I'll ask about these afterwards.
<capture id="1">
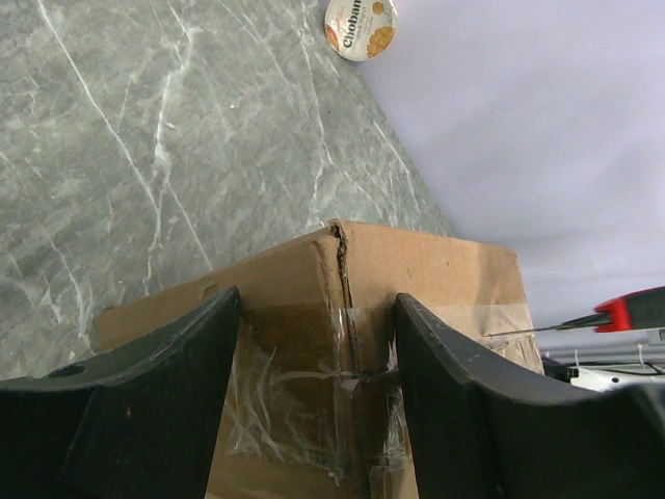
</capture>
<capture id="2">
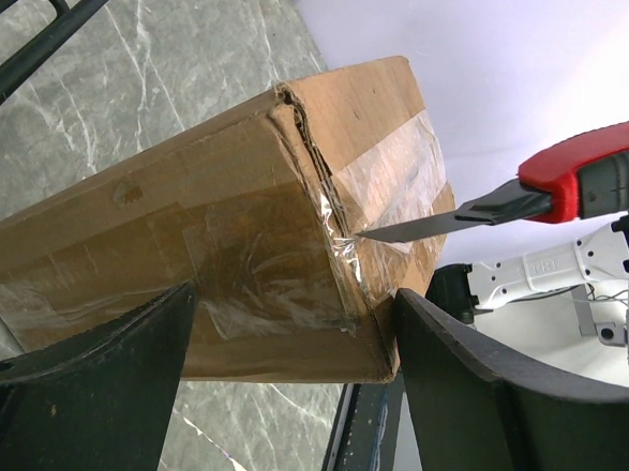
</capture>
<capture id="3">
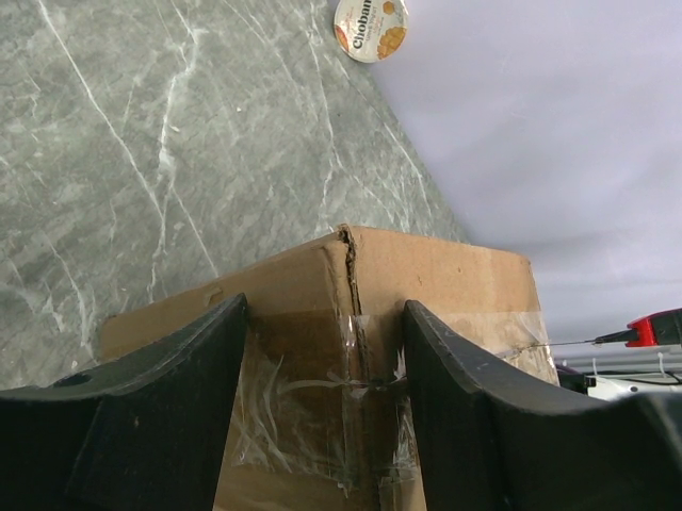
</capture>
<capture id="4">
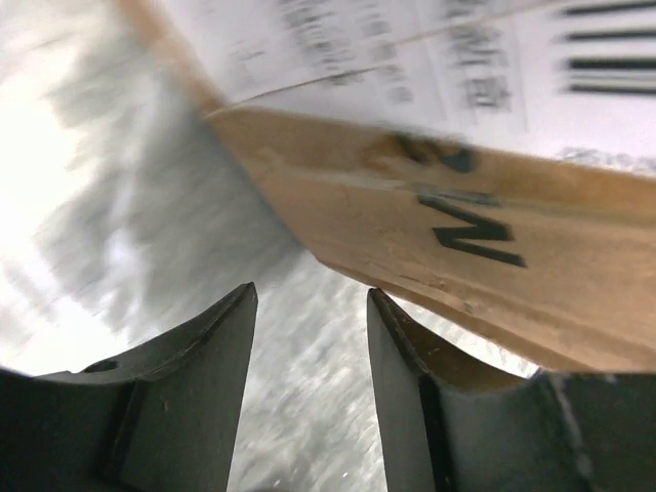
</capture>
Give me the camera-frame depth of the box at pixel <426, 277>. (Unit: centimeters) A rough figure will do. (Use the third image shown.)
approx. 16 cm
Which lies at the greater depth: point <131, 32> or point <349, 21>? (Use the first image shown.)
point <349, 21>
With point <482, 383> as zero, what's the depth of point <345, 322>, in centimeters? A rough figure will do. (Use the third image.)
approx. 5 cm
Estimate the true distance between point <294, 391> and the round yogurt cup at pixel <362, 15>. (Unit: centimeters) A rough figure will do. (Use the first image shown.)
approx. 55 cm
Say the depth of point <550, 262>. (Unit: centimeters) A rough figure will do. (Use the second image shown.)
approx. 52 cm
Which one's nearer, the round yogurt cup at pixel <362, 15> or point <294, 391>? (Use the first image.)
point <294, 391>
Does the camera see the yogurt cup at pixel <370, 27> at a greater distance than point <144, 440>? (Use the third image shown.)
yep
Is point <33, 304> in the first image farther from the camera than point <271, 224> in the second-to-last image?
nope
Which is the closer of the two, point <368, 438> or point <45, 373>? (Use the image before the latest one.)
point <368, 438>
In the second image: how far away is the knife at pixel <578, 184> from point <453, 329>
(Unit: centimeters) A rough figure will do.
approx. 5 cm
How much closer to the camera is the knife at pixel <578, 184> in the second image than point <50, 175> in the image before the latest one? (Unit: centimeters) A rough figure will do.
17 cm
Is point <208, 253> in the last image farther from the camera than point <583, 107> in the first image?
nope
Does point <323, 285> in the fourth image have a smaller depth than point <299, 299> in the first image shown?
nope
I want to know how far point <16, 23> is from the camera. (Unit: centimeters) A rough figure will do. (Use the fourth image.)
approx. 12 cm
